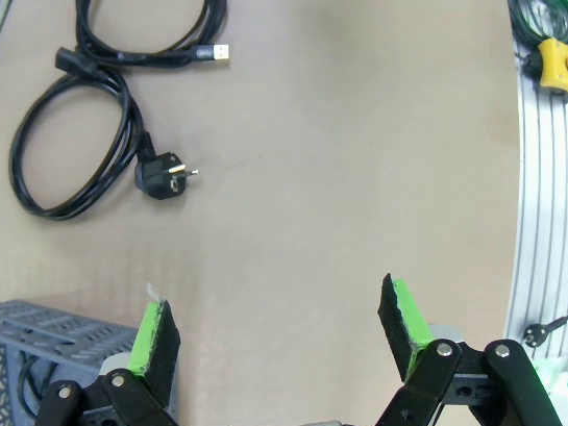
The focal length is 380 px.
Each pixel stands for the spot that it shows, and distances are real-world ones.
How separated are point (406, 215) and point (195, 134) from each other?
0.656ft

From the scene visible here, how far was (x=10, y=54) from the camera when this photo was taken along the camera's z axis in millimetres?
329

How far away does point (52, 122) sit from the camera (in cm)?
32.5

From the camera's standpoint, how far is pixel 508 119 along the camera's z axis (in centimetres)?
32.7

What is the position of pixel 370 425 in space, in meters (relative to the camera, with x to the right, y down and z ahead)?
(0.081, 0.201, 0.312)

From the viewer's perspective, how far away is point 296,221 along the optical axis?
12.65 inches

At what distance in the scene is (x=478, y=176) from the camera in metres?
0.324

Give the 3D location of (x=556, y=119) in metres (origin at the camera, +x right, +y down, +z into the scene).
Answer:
(0.428, -0.145, 0.474)

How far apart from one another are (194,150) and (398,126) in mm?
184

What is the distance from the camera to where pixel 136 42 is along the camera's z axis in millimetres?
329

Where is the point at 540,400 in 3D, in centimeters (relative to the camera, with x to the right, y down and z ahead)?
(6.3, 4.7, 7.0)

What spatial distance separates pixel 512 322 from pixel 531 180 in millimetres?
206

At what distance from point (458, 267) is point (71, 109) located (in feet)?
1.314

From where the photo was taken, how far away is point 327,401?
31.3cm

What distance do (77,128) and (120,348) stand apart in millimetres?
212

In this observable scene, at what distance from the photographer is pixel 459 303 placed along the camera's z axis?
0.318m

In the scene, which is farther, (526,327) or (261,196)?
(526,327)

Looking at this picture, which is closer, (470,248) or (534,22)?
(470,248)

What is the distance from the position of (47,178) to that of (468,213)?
1.330 feet

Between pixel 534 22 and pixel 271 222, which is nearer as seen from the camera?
pixel 271 222

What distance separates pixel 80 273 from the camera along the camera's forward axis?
318mm
